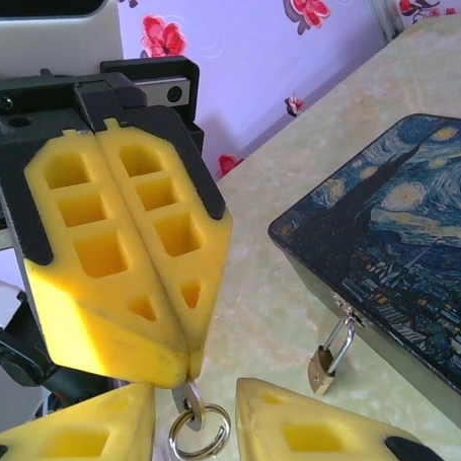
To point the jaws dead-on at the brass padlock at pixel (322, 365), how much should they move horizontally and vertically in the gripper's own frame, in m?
Right 0.105 m, down 0.145 m
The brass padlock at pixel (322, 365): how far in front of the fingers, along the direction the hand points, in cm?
17.3 cm
